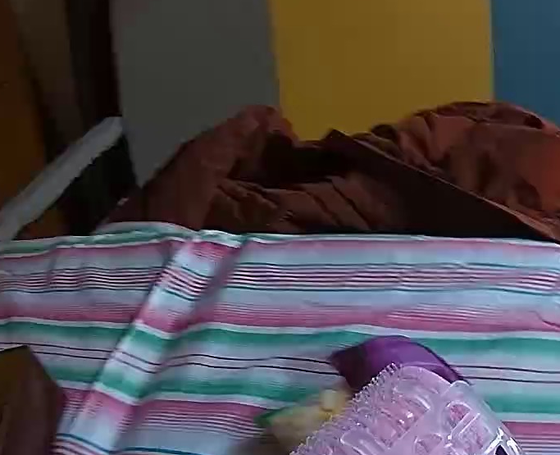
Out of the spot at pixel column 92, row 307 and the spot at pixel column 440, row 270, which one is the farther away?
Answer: Farther: the spot at pixel column 92, row 307
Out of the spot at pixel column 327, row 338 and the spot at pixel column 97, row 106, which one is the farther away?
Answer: Farther: the spot at pixel column 97, row 106
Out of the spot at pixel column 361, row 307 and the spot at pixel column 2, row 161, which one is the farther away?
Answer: Farther: the spot at pixel column 2, row 161
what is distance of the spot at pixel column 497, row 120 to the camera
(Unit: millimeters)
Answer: Roughly 514 millimetres.
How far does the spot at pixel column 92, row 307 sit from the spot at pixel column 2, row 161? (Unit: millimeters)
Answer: It's about 1089 millimetres.
